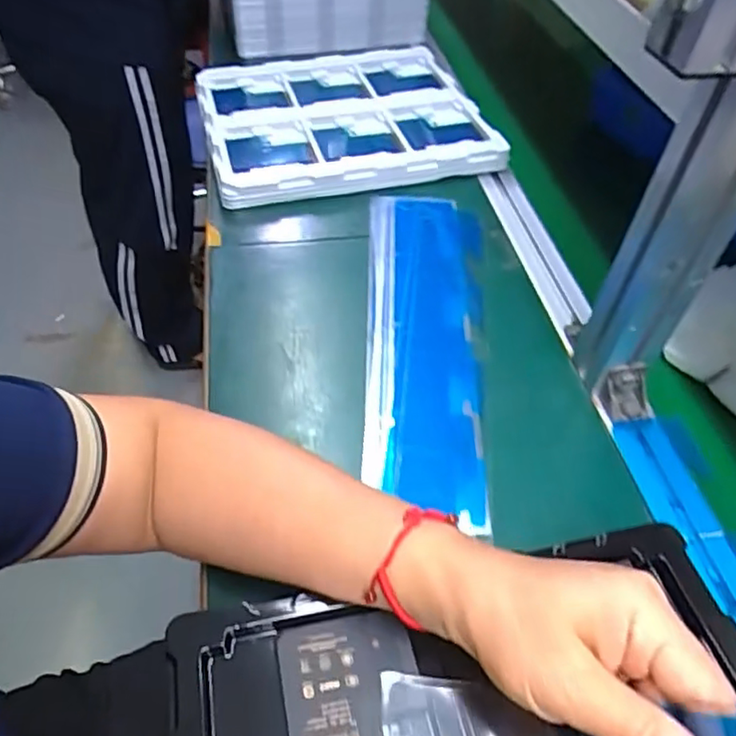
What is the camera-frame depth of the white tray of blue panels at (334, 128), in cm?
74.7
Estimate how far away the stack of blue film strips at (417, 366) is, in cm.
52.5
